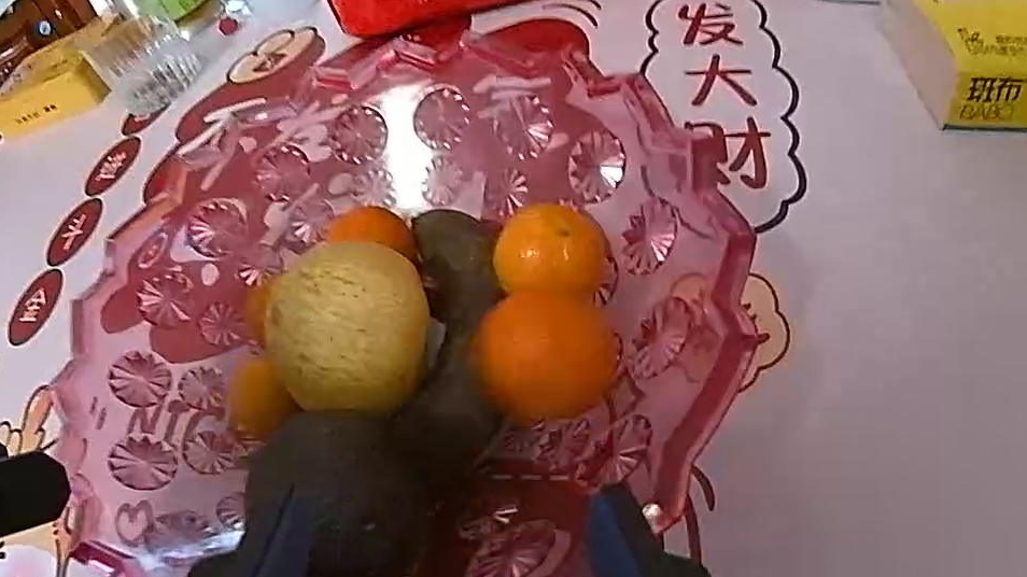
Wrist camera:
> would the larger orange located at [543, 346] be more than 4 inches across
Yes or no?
no
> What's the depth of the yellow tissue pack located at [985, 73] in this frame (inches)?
8.7 inches
